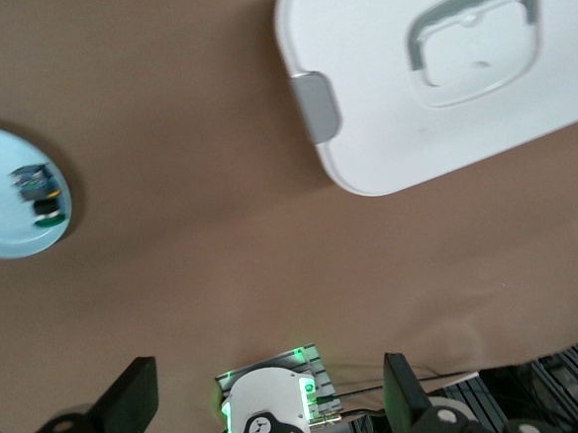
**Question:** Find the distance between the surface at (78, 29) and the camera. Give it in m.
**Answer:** 0.435 m

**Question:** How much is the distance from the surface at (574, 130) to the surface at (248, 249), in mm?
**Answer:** 525 mm

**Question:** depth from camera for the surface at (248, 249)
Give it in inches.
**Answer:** 23.4 in

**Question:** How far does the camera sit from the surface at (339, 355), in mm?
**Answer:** 727 mm

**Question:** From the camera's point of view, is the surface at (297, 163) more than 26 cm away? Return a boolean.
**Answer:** True

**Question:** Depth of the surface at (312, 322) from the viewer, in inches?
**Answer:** 26.8 in

